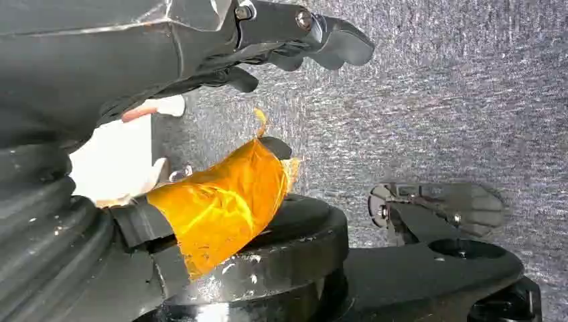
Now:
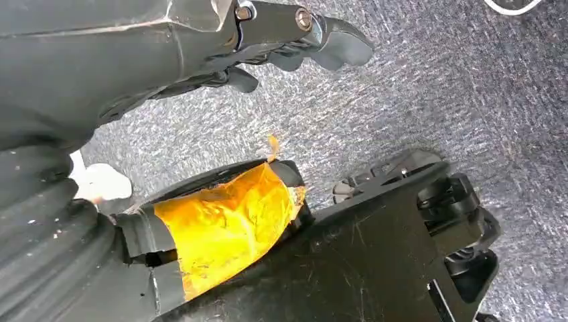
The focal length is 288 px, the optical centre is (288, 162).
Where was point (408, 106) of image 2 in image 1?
[491, 137]
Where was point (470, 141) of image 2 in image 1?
[548, 202]
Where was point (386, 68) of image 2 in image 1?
[486, 85]
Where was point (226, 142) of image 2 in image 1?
[284, 100]
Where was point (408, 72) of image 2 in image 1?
[511, 99]
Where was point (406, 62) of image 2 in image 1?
[513, 86]
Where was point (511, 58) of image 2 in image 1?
out of view
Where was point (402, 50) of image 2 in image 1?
[515, 70]
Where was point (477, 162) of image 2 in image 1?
[544, 227]
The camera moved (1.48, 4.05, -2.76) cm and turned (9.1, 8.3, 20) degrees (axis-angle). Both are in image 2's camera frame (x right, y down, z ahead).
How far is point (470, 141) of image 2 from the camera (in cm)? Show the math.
In image 1: (548, 202)
Lens distortion: small
Without the rotation = (548, 202) rotated by (-9.1, -8.3, -20) degrees = (489, 165)
Disparity in y = 165 - 141 = 24 px
Pixels from centre = 165 - 162 = 3 px
Depth = (focal length * move down - pixels from centre * move ahead) / disparity = (288 * 4.05 - 3 * (-2.76)) / 24 = (1166.4 - (-8.28)) / 24 = 1174.68 / 24 = 48.9 cm
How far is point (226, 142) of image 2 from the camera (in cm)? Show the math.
In image 1: (284, 100)
Lens distortion: small
Without the rotation = (284, 100) rotated by (-9.1, -8.3, -20) degrees = (230, 157)
Disparity in y = 157 - 142 = 15 px
Pixels from centre = 157 - 162 = -5 px
Depth = (focal length * move down - pixels from centre * move ahead) / disparity = (288 * 4.05 - (-5) * (-2.76)) / 15 = (1166.4 - 13.8) / 15 = 1152.6 / 15 = 76.8 cm
